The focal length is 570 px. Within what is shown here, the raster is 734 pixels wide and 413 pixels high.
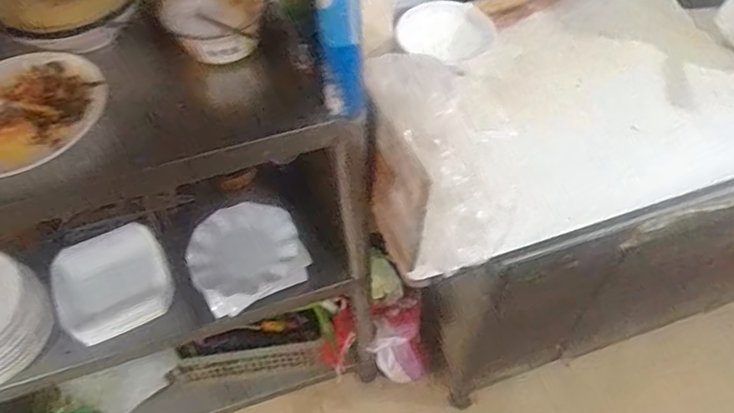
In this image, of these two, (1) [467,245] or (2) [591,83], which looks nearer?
(1) [467,245]

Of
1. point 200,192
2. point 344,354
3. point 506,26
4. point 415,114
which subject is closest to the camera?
point 415,114

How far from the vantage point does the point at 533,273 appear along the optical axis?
1.181 m

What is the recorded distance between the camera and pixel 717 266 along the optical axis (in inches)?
51.05

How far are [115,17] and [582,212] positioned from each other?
0.776 metres

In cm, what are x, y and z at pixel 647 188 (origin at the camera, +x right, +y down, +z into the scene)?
(48.7, -3.1, 98.7)

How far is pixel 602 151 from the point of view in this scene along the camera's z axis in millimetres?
1035

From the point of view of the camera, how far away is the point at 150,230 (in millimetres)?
1101

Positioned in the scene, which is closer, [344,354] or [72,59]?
[72,59]

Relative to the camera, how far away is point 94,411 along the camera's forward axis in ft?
4.608

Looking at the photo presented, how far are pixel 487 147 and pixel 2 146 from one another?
0.719m

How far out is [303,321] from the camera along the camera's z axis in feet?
4.781

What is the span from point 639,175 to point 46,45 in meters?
0.979

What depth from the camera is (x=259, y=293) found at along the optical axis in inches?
42.31

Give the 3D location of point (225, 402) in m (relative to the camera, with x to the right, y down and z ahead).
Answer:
(-0.362, 0.501, 1.453)

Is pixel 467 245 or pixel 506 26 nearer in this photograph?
pixel 467 245

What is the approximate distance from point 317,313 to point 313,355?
0.123 metres

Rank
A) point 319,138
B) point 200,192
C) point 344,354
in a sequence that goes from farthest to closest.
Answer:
point 344,354, point 200,192, point 319,138

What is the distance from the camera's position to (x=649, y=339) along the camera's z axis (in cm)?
162.0

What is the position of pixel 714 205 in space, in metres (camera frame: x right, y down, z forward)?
(0.607, -0.002, 0.993)

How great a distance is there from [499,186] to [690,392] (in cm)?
109.3

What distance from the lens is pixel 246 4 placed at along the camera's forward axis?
0.857 metres

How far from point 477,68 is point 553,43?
0.212m
